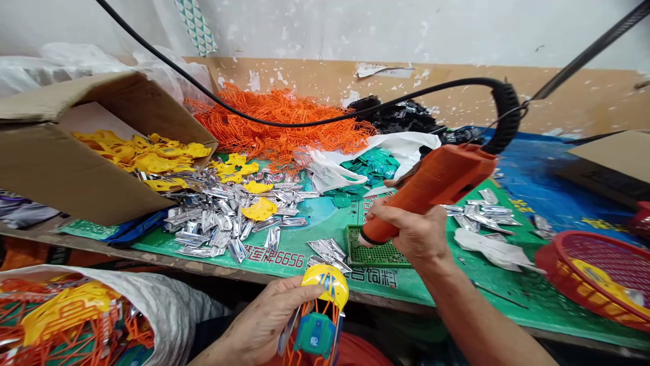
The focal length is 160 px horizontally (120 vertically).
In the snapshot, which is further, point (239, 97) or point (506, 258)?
point (239, 97)

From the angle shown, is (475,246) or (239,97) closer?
(475,246)

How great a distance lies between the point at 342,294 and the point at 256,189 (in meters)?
0.330

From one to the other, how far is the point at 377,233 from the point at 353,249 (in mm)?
100

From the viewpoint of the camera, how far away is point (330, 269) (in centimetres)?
23.7

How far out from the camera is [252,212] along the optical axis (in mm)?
349

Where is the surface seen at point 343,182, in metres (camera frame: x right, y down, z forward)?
(0.059, -0.007, 0.371)

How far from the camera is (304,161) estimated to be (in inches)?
19.21

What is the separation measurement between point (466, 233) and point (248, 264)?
427mm

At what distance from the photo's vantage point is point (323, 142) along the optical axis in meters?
0.476

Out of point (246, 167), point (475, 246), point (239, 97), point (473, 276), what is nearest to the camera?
point (473, 276)

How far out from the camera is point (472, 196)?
17.40 inches

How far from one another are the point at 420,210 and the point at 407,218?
0.021 metres

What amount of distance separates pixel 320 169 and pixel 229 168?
290mm

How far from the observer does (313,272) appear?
0.230 meters

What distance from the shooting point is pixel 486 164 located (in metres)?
0.119

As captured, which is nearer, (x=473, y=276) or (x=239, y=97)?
(x=473, y=276)

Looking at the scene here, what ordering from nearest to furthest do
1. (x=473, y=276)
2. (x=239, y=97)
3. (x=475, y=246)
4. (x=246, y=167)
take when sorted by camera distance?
(x=473, y=276) → (x=475, y=246) → (x=246, y=167) → (x=239, y=97)

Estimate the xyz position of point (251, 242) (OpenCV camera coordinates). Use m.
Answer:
(-0.129, 0.150, 0.315)

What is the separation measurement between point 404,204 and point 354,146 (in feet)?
1.275

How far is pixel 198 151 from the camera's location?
1.527 feet

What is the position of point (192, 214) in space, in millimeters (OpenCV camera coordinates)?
(-264, 82, 339)

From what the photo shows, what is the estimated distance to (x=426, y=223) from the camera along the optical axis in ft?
0.523
